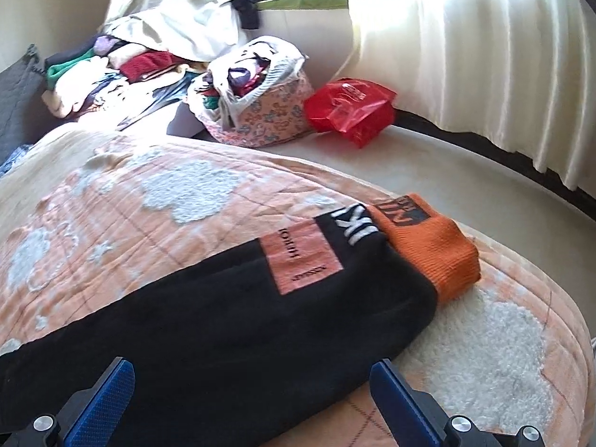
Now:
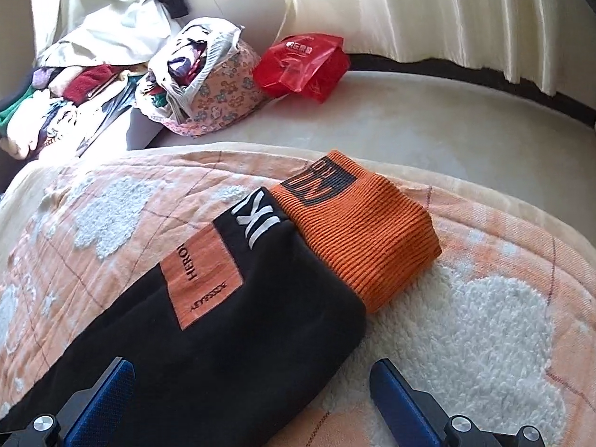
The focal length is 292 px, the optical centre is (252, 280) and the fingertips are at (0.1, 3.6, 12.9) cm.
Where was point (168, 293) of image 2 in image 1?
[268, 264]
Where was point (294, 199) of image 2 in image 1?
[386, 219]
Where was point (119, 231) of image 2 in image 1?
[204, 204]
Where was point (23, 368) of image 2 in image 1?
[50, 307]
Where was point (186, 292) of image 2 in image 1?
[287, 266]
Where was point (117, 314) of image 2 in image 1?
[205, 272]
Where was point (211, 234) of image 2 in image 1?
[312, 227]
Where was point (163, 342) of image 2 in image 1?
[260, 302]
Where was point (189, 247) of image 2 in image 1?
[291, 232]
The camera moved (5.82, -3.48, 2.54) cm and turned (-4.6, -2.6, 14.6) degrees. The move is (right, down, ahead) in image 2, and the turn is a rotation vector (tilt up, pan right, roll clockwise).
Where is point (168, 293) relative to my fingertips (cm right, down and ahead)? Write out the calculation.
Match in image 1: (268, 264)
Lens distortion: small
Corrected for the turn = (268, 264) rotated by (4.6, 2.6, -14.6) degrees = (274, 235)
Disparity in x = 274 - 168 = 106 px
Pixels from centre = 274 - 252 = 22 px
Depth = (focal length * move right - pixels from centre * move ahead) / disparity = (292 * 5.82 - 22 * 2.54) / 106 = (1699.44 - 55.88) / 106 = 1643.56 / 106 = 15.5 cm
Right of the camera = (x - centre x) * depth / focal length = (168 - 252) * 15.5 / 292 = -4.5 cm
Down from the camera = (y - centre y) * depth / focal length = (293 - 280) * 15.5 / 292 = 0.7 cm
From the fingertips = (right, down, depth) - fingertips = (-4.5, 0.7, 15.5) - (0.1, 3.6, 12.9) = (-4.6, -2.9, 2.6) cm
Between the fingers? no
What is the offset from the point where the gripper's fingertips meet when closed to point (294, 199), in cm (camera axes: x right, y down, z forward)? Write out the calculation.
Match in image 1: (386, 219)
Lens distortion: too large to triangulate
Depth by eye ~ 13.4 cm
Right of the camera ~ 2.0 cm
Down from the camera ~ -3.9 cm
From the fingertips = (right, down, depth) - fingertips = (2.0, -3.9, 13.4) - (0.1, 3.6, 12.9) = (1.9, -7.5, 0.5) cm
Between the fingers? no
